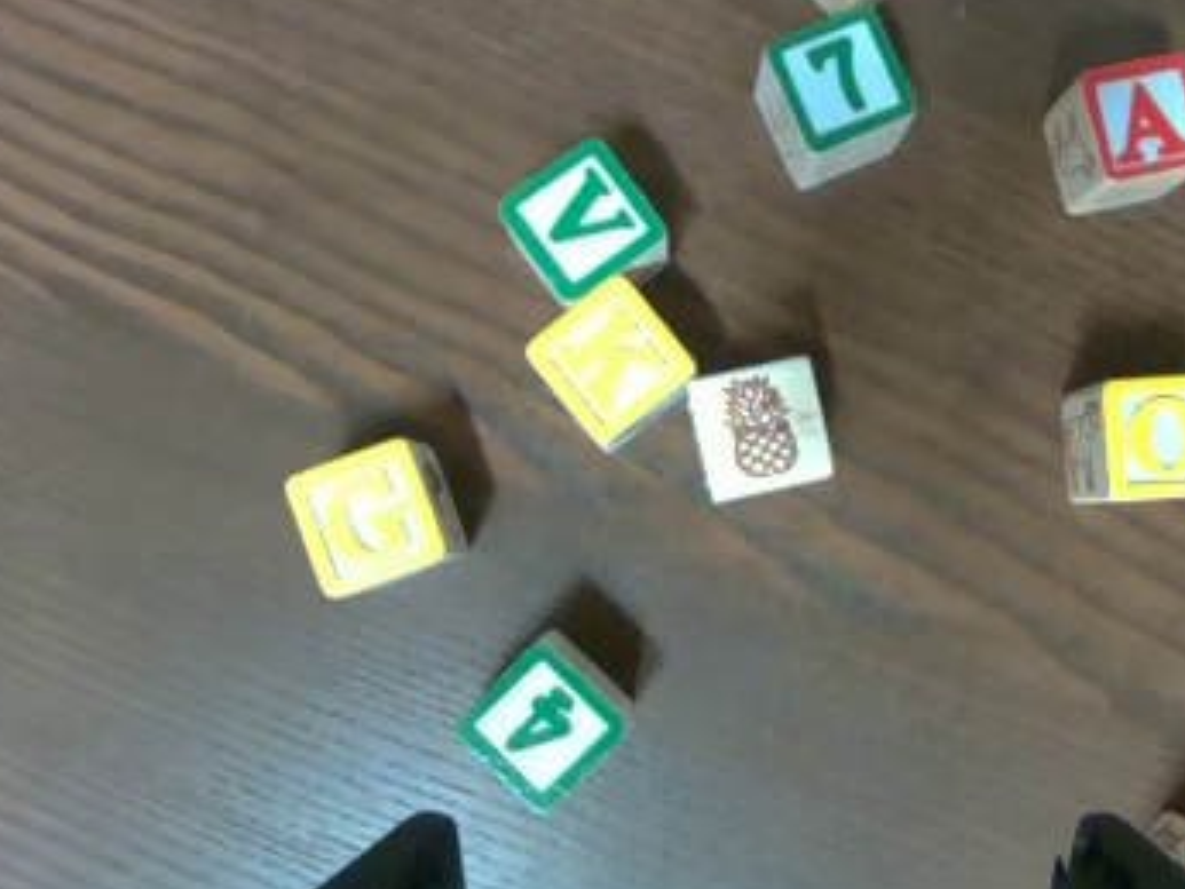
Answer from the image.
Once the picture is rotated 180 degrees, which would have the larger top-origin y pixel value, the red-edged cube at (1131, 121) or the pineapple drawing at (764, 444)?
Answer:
the red-edged cube
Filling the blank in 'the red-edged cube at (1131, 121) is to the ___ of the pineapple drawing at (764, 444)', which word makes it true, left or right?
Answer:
right
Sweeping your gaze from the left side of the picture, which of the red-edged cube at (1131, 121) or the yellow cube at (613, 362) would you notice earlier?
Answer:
the yellow cube
